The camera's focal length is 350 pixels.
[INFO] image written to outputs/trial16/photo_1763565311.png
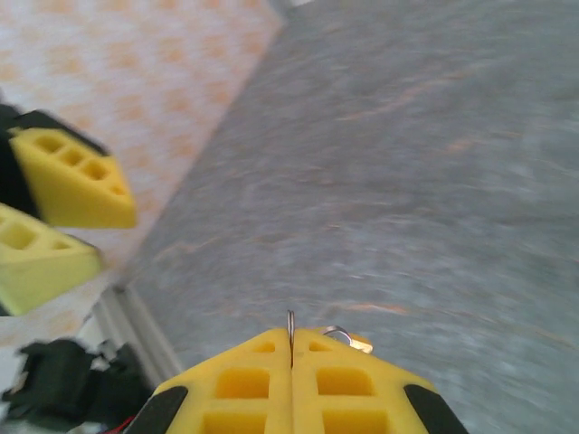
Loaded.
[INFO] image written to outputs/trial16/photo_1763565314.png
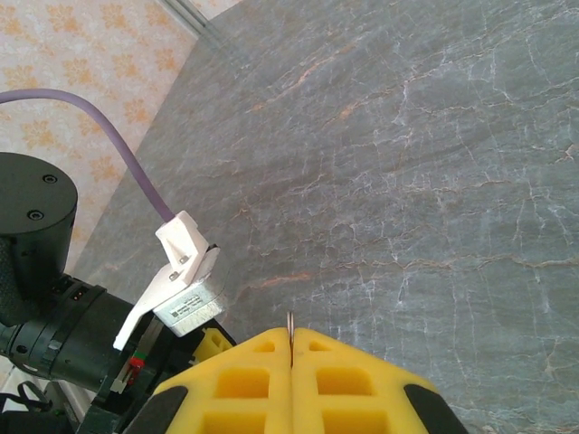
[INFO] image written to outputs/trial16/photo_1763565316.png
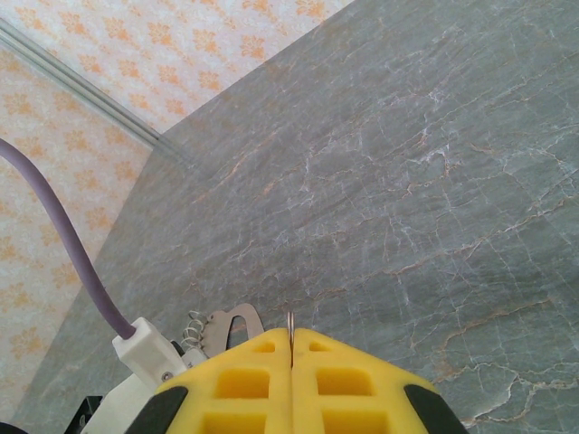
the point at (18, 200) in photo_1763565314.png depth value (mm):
177
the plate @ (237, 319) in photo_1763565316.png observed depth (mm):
343
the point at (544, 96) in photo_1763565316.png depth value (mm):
245
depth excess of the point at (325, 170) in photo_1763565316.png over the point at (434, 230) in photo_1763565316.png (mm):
123
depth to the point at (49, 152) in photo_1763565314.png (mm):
657
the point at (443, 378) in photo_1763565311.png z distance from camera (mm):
253
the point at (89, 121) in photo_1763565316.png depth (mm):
852
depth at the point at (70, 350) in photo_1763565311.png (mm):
411
